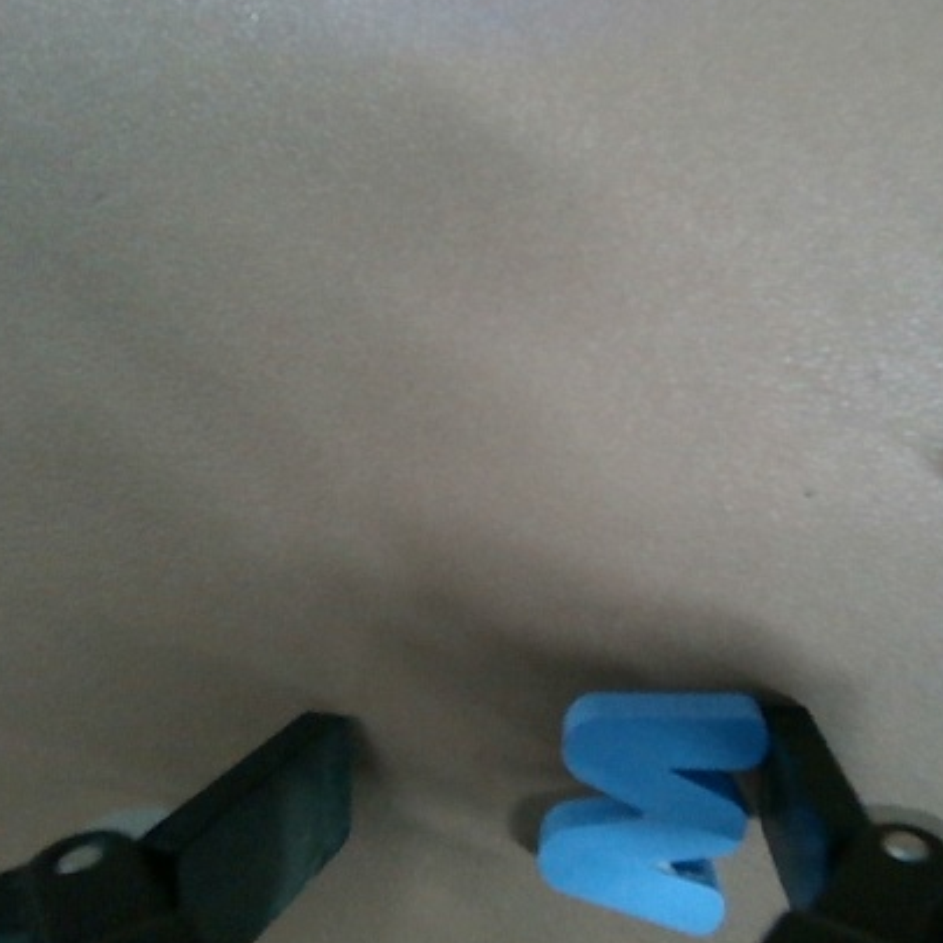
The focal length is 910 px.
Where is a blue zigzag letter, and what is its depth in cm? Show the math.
Pixel: (632, 851)
Edges: (620, 910), (676, 694)
Span in the image = √((676 − 620)² + (910 − 694)²) = 223 px
True span ≈ 3.6 cm
Distance = focal length × true span ÷ span in the image = 910 × 3.6 ÷ 223 = 14.7 cm
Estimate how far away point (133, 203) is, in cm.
12.7
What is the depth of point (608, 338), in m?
0.134
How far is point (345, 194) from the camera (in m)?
0.128
